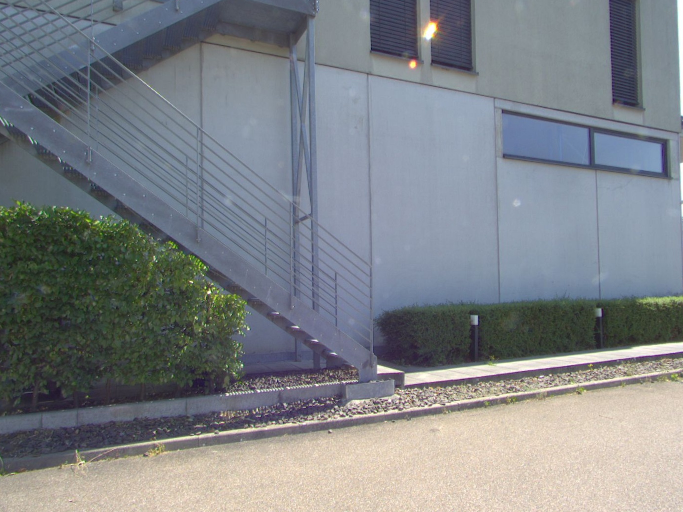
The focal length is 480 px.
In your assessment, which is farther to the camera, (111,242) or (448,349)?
(448,349)

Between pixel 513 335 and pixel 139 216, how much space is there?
6134mm

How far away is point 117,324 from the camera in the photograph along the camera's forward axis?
182 inches

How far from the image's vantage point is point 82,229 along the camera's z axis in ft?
15.1

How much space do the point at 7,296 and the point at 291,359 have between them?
167 inches

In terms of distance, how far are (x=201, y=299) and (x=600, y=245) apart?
9367mm

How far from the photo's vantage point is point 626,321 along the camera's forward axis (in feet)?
30.4

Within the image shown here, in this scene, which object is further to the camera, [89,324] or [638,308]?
[638,308]

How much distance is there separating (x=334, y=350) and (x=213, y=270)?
164 centimetres

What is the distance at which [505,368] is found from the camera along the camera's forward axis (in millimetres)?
7368

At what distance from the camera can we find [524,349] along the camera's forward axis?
8209 mm

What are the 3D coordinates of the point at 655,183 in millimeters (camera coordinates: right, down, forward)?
(7561, -1675, 11829)

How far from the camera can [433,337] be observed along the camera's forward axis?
24.3 ft

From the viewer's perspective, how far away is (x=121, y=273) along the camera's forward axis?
15.3ft

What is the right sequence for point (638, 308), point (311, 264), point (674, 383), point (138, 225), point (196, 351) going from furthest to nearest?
1. point (638, 308)
2. point (674, 383)
3. point (311, 264)
4. point (138, 225)
5. point (196, 351)

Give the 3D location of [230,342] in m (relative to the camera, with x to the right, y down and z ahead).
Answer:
(-1.23, 0.92, 5.31)

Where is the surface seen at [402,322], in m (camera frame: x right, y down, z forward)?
(0.96, 1.01, 7.59)

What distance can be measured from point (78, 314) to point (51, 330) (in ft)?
0.85

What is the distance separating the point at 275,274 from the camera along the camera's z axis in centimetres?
639

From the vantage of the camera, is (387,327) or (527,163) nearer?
(387,327)

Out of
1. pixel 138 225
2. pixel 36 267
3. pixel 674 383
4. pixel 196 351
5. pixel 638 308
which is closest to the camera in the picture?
pixel 36 267

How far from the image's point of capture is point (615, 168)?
44.5 feet

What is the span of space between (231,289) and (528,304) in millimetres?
5275
